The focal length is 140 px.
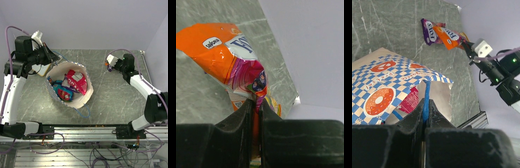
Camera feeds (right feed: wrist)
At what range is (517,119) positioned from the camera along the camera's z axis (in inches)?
31.39

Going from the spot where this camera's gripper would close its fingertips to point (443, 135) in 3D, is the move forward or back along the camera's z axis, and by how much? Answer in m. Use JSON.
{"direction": "back", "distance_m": 0.116}

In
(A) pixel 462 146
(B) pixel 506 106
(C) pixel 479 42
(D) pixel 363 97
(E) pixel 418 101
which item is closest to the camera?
(A) pixel 462 146

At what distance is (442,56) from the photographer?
72.3 centimetres

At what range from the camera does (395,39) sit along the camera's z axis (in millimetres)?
551

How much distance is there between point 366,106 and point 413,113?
0.450ft

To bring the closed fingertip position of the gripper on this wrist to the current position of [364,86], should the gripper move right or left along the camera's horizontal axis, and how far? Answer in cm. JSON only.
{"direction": "left", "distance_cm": 12.7}

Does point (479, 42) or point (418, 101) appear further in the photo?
point (418, 101)

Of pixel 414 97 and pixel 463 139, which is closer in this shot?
pixel 463 139

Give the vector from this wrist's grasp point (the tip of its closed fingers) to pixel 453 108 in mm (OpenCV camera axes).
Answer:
(95, 112, 584)

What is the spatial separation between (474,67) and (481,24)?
26.8cm

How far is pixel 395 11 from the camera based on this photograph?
56.6cm

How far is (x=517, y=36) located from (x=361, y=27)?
728mm

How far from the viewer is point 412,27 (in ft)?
2.016

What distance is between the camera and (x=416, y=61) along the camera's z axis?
609 millimetres

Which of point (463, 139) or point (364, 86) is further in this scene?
point (364, 86)

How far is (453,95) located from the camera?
74.6cm

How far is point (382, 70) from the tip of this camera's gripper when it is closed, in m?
0.162

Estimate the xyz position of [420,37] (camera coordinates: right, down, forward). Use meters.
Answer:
(-0.073, -0.218, 0.640)

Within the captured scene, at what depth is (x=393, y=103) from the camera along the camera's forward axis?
0.197 metres

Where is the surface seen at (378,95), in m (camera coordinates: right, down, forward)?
(-0.091, 0.018, 0.215)

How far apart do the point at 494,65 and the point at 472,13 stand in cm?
56.7

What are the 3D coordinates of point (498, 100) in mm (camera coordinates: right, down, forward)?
(390, 103, 853)

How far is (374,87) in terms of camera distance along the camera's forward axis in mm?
230

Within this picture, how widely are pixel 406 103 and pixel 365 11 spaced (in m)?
0.364

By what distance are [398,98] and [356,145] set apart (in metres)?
0.171

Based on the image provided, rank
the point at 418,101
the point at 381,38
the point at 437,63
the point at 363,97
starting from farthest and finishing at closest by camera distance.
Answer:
the point at 437,63
the point at 381,38
the point at 418,101
the point at 363,97
